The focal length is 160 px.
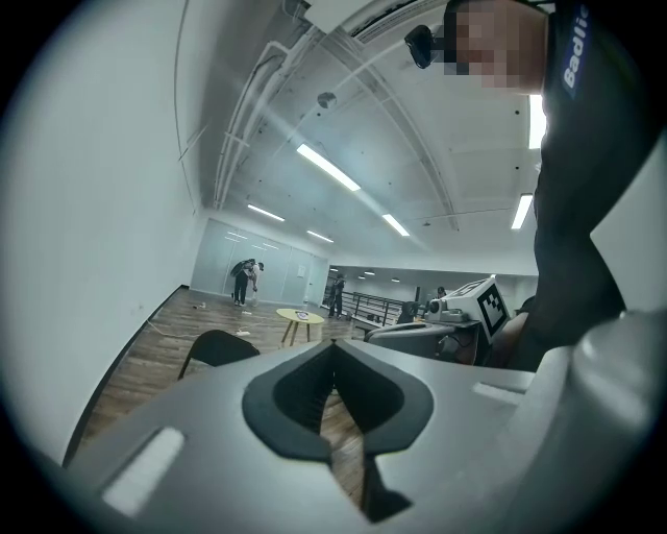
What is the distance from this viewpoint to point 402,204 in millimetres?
3607

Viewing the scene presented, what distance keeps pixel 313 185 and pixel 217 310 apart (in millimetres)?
3751

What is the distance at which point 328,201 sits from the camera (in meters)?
4.43

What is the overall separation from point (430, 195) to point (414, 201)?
44.4 cm

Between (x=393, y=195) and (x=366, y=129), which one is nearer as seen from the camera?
(x=366, y=129)

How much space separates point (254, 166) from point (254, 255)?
272.8cm

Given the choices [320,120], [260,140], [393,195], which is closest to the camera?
[320,120]

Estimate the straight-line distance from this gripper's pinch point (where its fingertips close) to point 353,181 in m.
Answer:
2.48

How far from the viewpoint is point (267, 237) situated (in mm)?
5131

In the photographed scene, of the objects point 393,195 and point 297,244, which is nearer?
point 393,195

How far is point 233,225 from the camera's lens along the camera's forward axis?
14.719 feet

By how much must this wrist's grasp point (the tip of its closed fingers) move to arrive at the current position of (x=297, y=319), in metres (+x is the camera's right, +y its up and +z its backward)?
(-0.372, -0.546, -1.480)

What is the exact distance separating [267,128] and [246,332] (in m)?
3.66

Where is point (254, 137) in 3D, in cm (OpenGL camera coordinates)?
(-152.8, 249.2, -244.7)

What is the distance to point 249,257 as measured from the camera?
480.8 centimetres

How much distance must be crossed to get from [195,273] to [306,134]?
4.67 m

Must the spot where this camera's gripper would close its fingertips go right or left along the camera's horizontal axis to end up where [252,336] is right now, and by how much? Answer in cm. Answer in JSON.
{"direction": "left", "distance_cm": 132.0}

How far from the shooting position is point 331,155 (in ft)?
8.88

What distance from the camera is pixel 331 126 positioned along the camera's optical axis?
2065mm

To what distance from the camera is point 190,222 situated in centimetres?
287.6

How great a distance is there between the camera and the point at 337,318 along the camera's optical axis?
197.96 inches

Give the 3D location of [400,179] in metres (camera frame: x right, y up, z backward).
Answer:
(1.393, 1.688, -2.846)

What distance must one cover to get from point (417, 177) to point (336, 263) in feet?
13.07

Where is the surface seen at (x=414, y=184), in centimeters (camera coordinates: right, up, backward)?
(168.2, 161.6, -282.6)

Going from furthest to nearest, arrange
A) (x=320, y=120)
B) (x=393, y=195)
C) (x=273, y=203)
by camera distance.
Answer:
(x=273, y=203) > (x=393, y=195) > (x=320, y=120)

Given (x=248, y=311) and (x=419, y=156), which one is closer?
(x=419, y=156)

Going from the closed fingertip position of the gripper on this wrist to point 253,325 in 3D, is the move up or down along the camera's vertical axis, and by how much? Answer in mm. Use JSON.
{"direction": "down", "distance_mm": 1172}
